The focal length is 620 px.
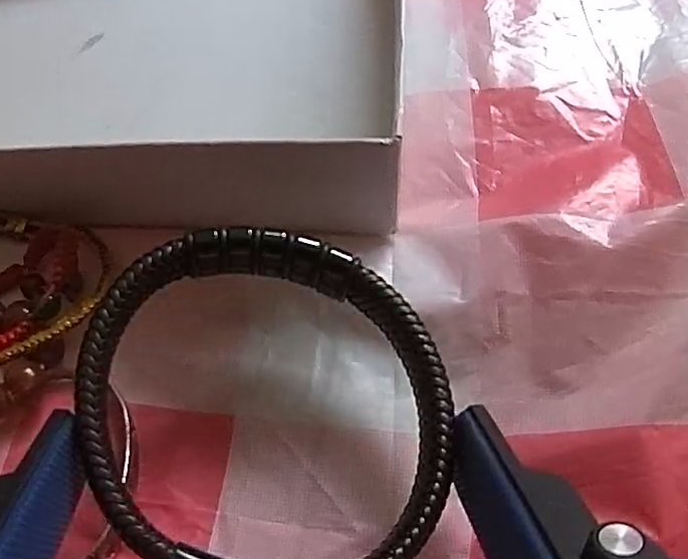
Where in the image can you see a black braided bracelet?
(266, 415)

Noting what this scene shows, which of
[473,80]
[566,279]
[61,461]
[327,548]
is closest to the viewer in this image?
[61,461]

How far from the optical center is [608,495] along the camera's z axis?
0.122m

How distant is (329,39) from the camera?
21.0 centimetres

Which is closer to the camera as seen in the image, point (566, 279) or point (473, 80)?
point (566, 279)

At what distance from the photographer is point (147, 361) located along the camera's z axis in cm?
14.9

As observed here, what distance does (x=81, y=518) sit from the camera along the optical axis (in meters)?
0.125

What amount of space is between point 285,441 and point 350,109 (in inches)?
4.15

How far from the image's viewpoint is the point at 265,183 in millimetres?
148

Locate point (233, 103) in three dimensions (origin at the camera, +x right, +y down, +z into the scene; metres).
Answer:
(-0.036, -0.058, 0.195)

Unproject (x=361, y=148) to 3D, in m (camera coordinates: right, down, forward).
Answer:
(0.004, -0.029, 0.136)

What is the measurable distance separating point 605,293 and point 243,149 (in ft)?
0.310

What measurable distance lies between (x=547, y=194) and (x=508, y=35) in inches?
2.91

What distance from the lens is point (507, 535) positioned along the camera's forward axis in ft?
0.289

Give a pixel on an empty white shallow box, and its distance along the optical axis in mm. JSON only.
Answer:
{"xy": [65, 195], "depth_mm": 158}

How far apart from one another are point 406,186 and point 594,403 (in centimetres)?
7.8

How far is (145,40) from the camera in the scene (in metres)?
0.219

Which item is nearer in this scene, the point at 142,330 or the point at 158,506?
the point at 158,506

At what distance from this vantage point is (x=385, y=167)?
0.141 metres
